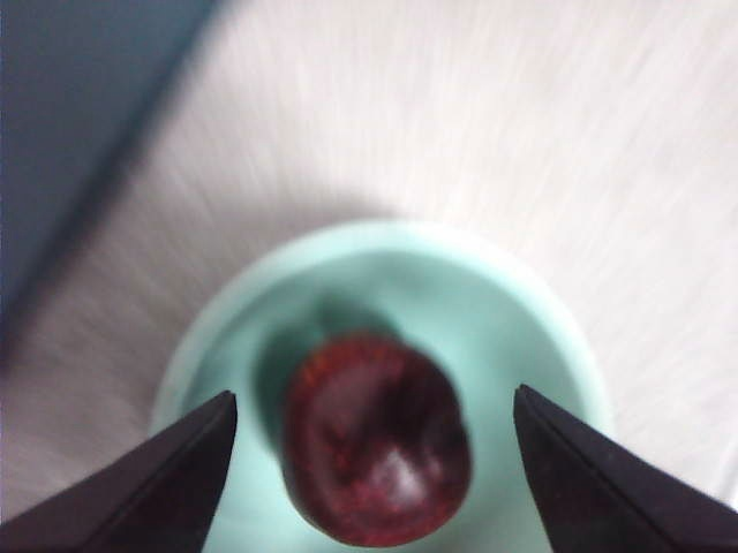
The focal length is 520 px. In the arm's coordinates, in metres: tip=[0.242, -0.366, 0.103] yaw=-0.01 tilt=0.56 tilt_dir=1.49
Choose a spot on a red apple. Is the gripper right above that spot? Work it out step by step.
Red apple: at (377, 460)
Spot straight below the gripper: (378, 400)
Gap right in the image ≈ -0.001 m
Gap up in the image ≈ -0.016 m
Image right, in the arm's axes = (cos(yaw), sin(yaw)) = (cos(-0.01), sin(-0.01)) = (1.000, -0.010)
Image up, in the arm's axes = (-sin(yaw), cos(yaw)) = (0.010, 1.000)
Move = gap right × image right + gap up × image up = -0.001 × (1.000, -0.010) + (-0.016) × (0.010, 1.000) = (-0.001, -0.016) m
Target = tip + move = (0.242, -0.366) + (-0.001, -0.016) = (0.241, -0.382) m
Distance to move = √((-0.001)² + (-0.016)²) = 0.016 m
Lined up (within 0.02 m)? 0.016 < 0.02, so yes
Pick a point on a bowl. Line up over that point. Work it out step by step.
Bowl: at (423, 282)
Spot straight below the gripper: (378, 400)
Gap right in the image ≈ 0.016 m
Gap up in the image ≈ 0.037 m
Image right, in the arm's axes = (cos(yaw), sin(yaw)) = (cos(-0.01), sin(-0.01)) = (1.000, -0.010)
Image up, in the arm's axes = (-sin(yaw), cos(yaw)) = (0.010, 1.000)
Move = gap right × image right + gap up × image up = 0.016 × (1.000, -0.010) + 0.037 × (0.010, 1.000) = (0.016, 0.037) m
Target = tip + move = (0.242, -0.366) + (0.016, 0.037) = (0.258, -0.329) m
Distance to move = √(0.016² + 0.037²) = 0.040 m
Already lined up (within 0.02 m)? 0.040 ≥ 0.02, so no
